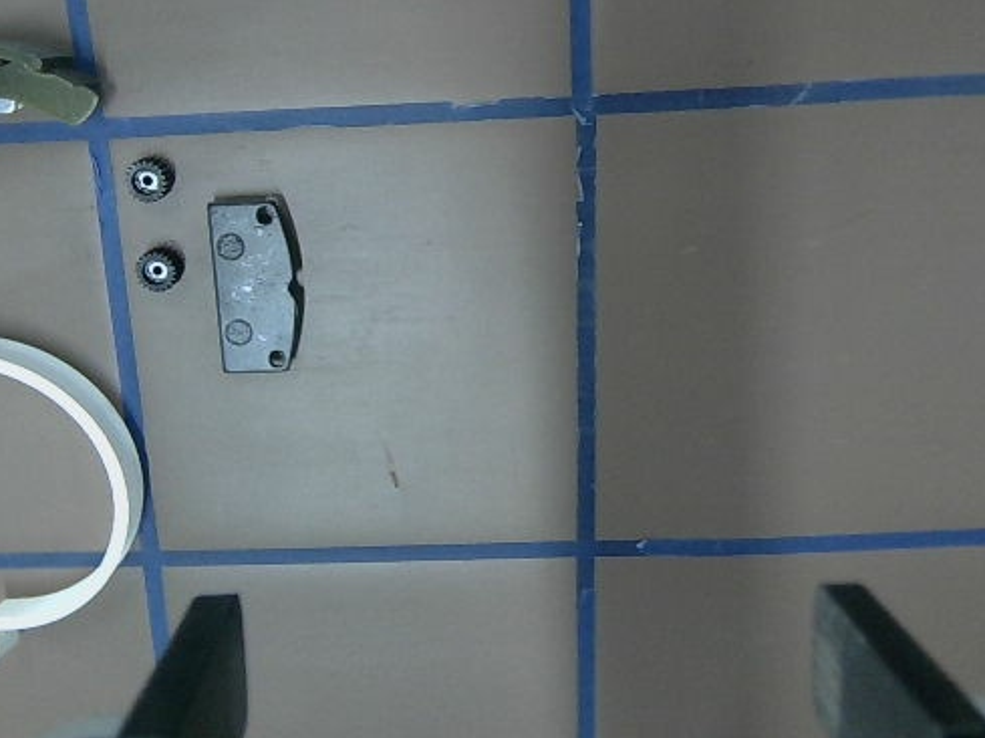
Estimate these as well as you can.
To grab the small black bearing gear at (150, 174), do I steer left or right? left
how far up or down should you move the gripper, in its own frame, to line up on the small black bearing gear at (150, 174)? 72mm up
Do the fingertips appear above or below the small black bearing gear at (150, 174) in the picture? below
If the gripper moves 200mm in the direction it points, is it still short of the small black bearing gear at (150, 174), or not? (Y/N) Y
